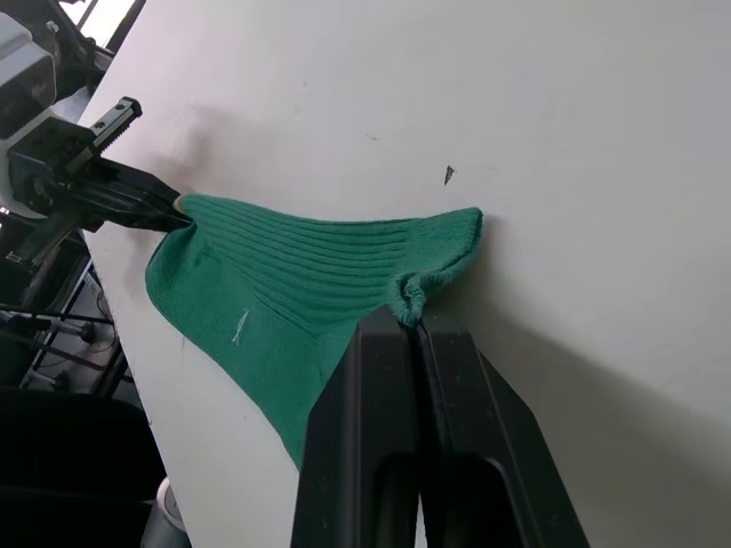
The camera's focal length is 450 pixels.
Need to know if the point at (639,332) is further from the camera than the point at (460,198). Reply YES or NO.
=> NO.
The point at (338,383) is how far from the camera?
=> 6.8 cm.
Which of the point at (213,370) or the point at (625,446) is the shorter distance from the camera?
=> The point at (625,446).
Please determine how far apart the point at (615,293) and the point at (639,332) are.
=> 1.0 cm.
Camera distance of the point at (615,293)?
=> 10.4 cm.
